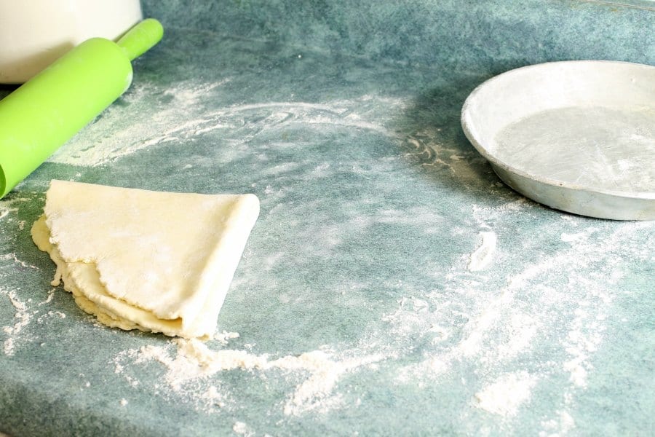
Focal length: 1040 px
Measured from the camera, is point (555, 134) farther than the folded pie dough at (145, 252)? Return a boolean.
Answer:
true
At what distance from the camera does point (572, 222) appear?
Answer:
The depth is 82.9 centimeters.
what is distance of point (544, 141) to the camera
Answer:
About 89.7 centimeters.
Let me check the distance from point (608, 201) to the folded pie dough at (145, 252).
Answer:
Roughly 35.3 centimeters.
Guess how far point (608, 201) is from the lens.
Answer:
Looks like 79.4 centimeters.
